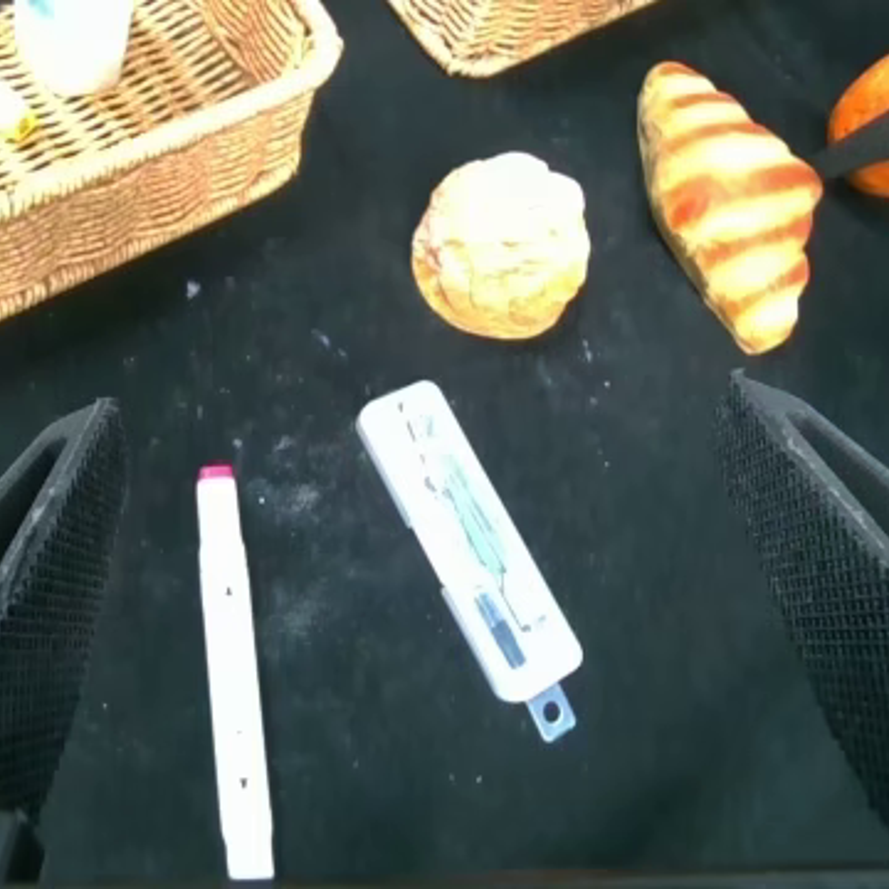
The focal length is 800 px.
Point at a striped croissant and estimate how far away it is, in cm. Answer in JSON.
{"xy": [734, 193], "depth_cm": 36.6}
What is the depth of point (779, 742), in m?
0.325
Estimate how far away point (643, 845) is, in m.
0.296
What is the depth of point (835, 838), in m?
0.315
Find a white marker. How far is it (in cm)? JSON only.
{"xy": [225, 571], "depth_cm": 27.6}
